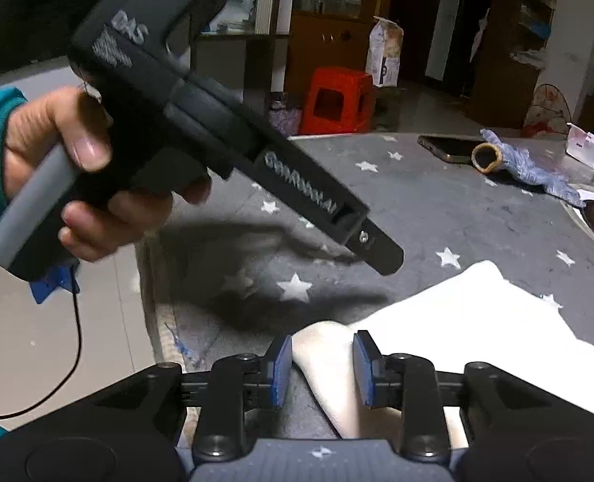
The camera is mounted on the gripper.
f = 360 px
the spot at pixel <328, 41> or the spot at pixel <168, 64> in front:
The spot at pixel <168, 64>
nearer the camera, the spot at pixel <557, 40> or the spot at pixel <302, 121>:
The spot at pixel <302, 121>
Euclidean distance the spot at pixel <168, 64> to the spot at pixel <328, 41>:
218 cm
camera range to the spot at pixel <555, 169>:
51 cm
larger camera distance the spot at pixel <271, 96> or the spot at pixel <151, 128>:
The spot at pixel <271, 96>
